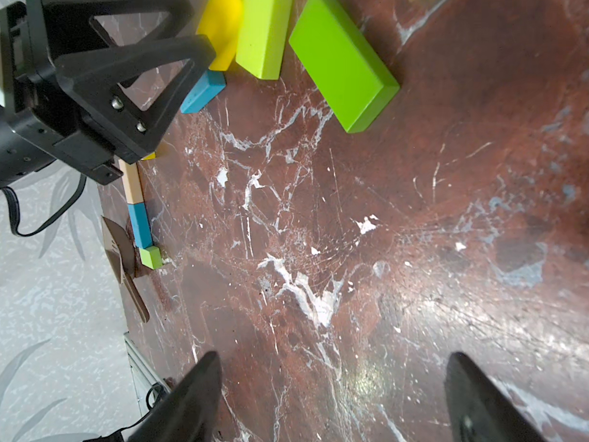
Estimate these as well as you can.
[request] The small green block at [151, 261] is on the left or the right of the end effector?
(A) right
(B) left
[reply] (B) left
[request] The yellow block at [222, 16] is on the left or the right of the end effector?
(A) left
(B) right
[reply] (A) left
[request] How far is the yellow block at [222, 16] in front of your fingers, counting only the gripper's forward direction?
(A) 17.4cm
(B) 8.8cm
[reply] (A) 17.4cm
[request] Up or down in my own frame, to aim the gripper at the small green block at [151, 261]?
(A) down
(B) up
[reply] (A) down
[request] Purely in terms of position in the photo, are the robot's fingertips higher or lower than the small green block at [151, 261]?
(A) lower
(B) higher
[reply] (A) lower
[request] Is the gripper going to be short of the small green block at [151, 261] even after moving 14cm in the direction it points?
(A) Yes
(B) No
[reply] (A) Yes
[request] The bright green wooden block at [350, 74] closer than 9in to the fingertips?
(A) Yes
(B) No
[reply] (A) Yes
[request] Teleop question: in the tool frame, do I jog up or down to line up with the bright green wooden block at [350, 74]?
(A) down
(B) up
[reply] (B) up
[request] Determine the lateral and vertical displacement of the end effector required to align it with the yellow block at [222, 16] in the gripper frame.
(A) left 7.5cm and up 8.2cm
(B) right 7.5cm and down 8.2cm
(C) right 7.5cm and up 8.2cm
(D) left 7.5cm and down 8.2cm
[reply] (A) left 7.5cm and up 8.2cm
